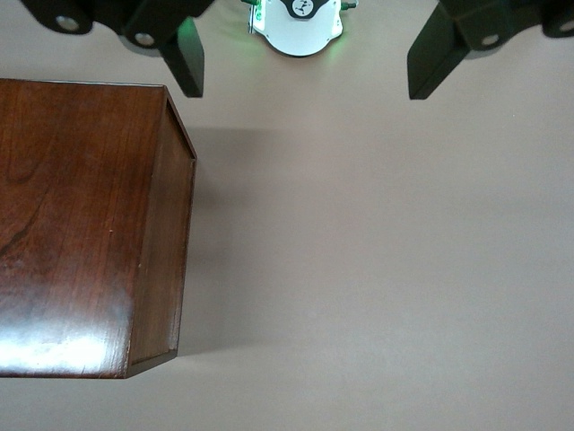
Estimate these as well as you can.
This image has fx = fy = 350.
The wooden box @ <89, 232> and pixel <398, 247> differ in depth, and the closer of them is the wooden box @ <89, 232>.
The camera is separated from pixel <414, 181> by 65.2 cm.
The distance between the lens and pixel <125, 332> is 35.7 cm.
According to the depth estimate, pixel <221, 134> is 66.1 cm from the camera.
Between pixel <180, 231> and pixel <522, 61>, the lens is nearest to pixel <180, 231>.
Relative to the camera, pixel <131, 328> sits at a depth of 36.0 cm.
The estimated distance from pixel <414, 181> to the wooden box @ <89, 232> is 54.0 cm.
